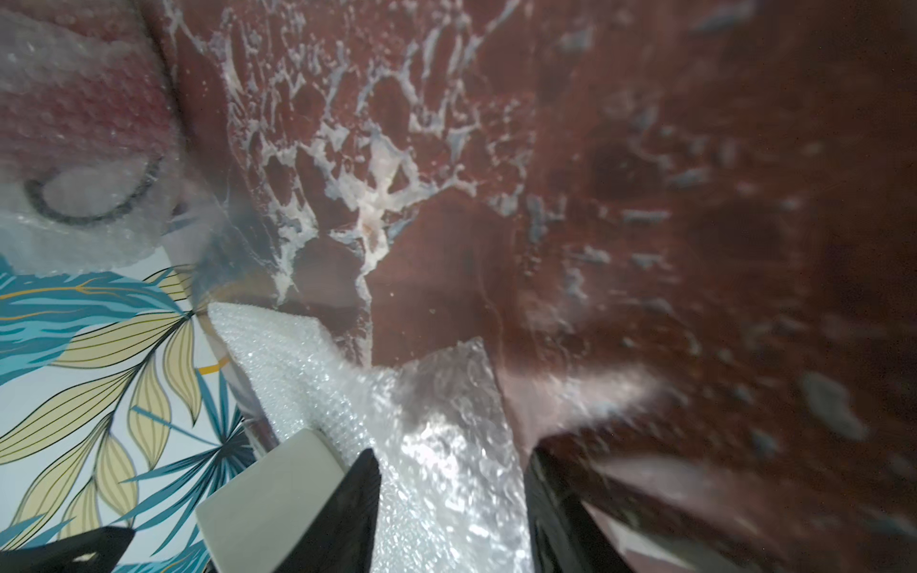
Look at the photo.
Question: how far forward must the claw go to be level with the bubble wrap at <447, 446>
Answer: 2.2 centimetres.

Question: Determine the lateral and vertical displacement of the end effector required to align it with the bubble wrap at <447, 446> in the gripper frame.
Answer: Left 0.2 centimetres, then down 2.1 centimetres.

